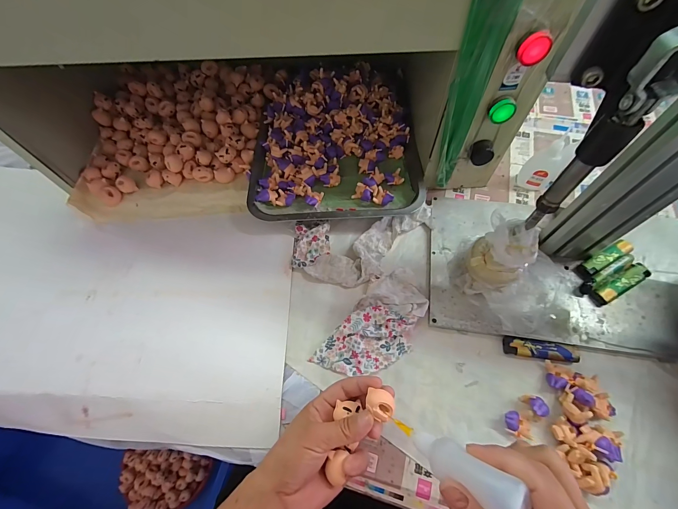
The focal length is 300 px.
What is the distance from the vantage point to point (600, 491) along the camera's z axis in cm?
27.5

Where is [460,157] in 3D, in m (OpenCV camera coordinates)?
(0.169, -0.135, 0.411)

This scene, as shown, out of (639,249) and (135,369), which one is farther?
(639,249)

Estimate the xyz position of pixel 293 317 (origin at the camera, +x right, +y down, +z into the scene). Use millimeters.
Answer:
(-59, 83, 385)

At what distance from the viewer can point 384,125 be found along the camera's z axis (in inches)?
19.19

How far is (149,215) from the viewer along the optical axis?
46.2 cm

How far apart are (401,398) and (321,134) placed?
409 millimetres

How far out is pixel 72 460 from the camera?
76.8cm

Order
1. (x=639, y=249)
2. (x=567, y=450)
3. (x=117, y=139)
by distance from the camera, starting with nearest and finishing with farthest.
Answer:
(x=567, y=450), (x=639, y=249), (x=117, y=139)

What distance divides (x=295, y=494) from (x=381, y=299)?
8.51 inches

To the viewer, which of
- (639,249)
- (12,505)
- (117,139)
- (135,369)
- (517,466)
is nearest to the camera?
(517,466)

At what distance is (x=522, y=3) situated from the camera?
0.843 feet

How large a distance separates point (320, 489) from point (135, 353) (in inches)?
10.79

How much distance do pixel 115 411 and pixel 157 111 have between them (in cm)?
47.0

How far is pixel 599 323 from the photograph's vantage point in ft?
1.172

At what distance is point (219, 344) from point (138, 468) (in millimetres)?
634

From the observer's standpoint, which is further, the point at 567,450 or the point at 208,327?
the point at 208,327

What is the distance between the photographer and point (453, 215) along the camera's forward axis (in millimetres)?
438

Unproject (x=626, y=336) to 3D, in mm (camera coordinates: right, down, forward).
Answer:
(338, 96, 347)

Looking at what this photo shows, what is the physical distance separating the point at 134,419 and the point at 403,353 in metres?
0.325

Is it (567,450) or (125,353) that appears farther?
(125,353)

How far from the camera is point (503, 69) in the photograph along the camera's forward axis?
1.008 feet

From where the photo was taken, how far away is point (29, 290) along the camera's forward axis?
1.787 feet
